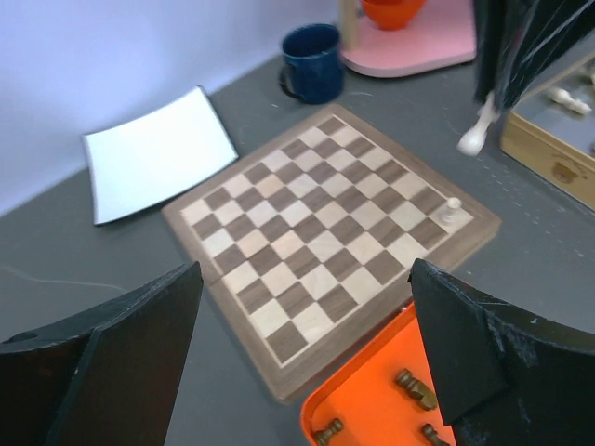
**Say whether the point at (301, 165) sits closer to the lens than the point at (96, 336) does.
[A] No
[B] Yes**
[A]

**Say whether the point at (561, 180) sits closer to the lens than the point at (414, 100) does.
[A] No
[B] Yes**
[B]

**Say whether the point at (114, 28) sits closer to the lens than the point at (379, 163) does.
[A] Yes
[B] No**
[B]

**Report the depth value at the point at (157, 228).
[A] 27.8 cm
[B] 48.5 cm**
[B]

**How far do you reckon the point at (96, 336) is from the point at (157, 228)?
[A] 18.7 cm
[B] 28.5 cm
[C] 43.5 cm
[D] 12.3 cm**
[C]

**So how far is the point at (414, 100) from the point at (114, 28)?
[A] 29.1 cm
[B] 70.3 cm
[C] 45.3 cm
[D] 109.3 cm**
[C]

